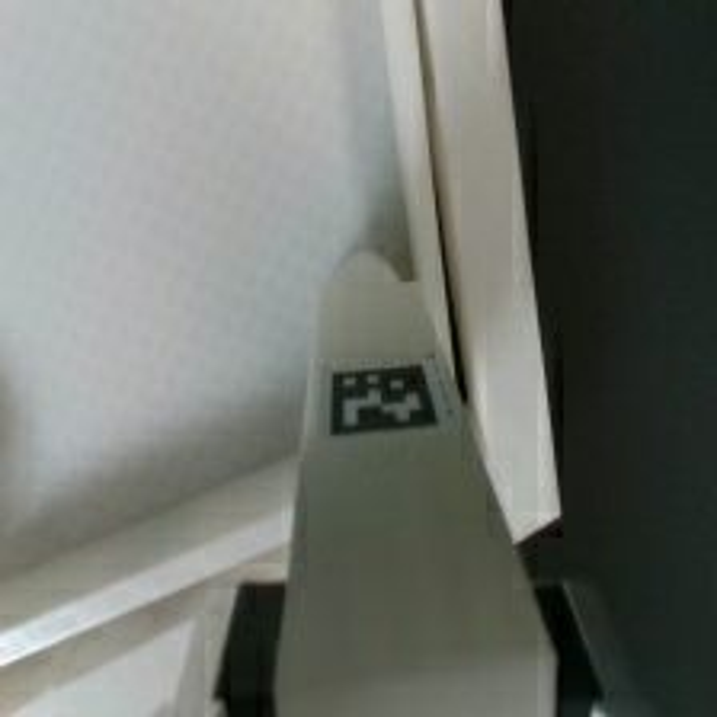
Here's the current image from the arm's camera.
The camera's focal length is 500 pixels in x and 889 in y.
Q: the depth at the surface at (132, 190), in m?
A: Somewhere near 0.166 metres.
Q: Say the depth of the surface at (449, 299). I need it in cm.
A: That's 15.8 centimetres.
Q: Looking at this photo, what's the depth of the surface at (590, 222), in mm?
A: That's 178 millimetres.
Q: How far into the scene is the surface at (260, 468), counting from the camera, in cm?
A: I'd estimate 18.2 centimetres.
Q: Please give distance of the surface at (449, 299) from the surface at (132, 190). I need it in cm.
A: Approximately 10.5 centimetres.
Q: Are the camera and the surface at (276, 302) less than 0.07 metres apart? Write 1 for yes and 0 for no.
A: 0
